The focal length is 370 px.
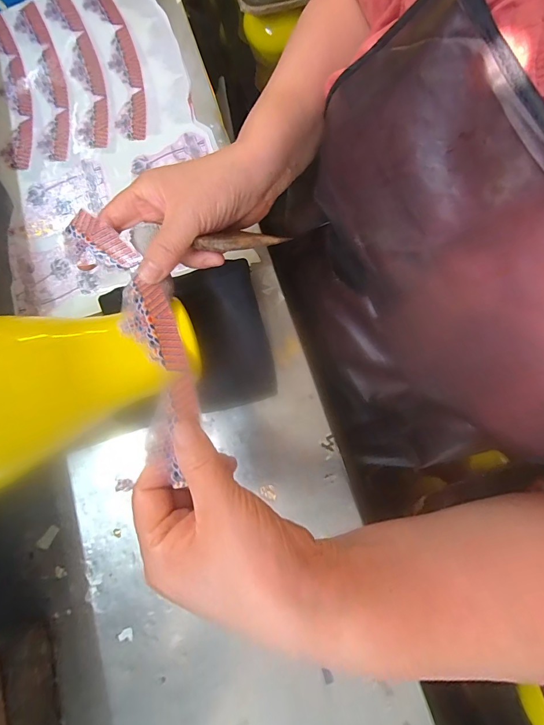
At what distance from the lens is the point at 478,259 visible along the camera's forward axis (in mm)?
187

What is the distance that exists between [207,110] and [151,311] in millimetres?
270

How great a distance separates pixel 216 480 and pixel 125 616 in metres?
0.235

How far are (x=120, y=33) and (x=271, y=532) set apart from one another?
51.9 centimetres

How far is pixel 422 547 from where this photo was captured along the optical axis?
0.273m

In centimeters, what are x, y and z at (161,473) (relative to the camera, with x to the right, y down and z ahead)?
(-7.0, 5.9, 25.3)

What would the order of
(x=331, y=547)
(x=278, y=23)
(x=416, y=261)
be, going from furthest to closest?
(x=278, y=23)
(x=331, y=547)
(x=416, y=261)

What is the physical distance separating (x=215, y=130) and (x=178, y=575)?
391mm

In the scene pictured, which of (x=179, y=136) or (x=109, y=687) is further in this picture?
(x=109, y=687)

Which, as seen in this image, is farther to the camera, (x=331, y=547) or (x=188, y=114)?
(x=188, y=114)

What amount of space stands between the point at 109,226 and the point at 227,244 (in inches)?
3.75

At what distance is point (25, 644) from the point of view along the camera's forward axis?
1.172 ft

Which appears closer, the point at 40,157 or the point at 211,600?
the point at 211,600

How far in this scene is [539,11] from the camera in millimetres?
132

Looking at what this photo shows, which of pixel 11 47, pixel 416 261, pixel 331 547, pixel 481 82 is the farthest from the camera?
pixel 11 47

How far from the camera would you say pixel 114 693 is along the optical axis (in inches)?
15.63

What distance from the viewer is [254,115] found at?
0.829ft

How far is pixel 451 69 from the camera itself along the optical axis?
0.150 m

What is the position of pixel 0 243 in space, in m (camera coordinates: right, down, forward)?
(-0.289, -0.133, 0.365)

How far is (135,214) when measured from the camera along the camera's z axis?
255mm

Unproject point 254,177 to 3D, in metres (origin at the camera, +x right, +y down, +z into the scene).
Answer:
(-0.014, -0.136, 0.240)

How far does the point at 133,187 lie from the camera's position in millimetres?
245

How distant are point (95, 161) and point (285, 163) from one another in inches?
9.27
